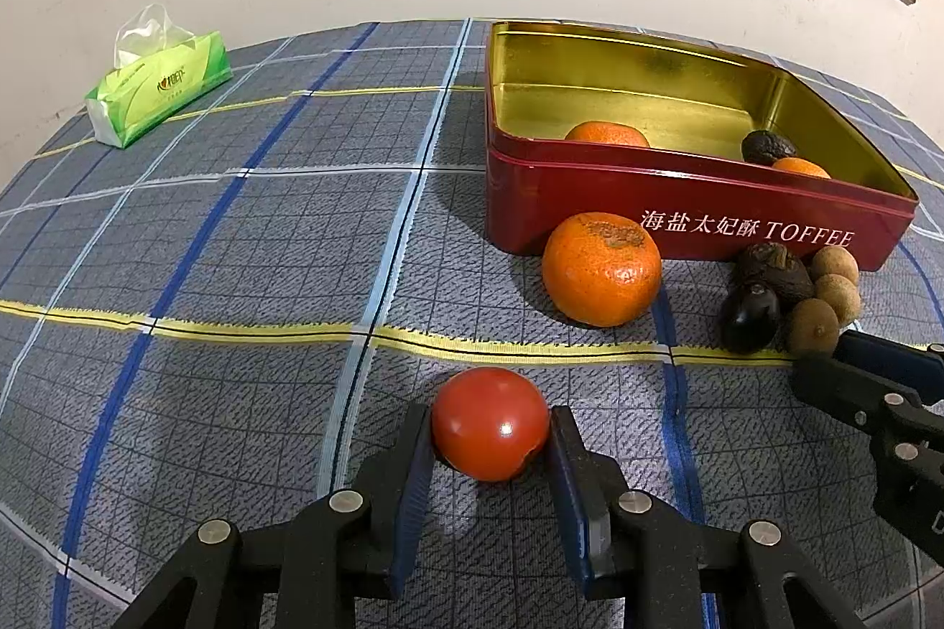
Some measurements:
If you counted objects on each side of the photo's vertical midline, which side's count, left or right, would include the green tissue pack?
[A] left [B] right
[A] left

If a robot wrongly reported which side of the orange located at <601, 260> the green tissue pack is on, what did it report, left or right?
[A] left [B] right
[B] right

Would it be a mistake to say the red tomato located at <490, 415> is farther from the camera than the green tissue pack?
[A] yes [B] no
[A] yes

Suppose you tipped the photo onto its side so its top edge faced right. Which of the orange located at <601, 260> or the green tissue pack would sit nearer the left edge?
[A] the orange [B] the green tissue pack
[A] the orange

